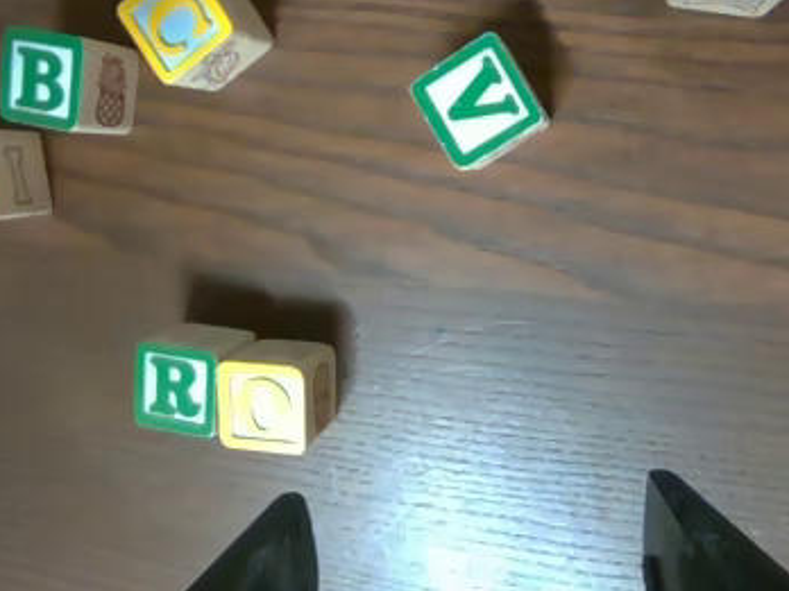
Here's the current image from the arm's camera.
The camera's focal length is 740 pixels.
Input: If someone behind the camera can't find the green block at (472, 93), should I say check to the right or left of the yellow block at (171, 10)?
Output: Right
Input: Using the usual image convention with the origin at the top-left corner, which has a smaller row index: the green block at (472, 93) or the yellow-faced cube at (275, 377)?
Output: The green block
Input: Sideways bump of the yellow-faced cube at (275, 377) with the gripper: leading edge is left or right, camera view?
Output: Left
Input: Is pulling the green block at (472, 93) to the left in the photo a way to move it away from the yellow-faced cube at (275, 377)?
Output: No
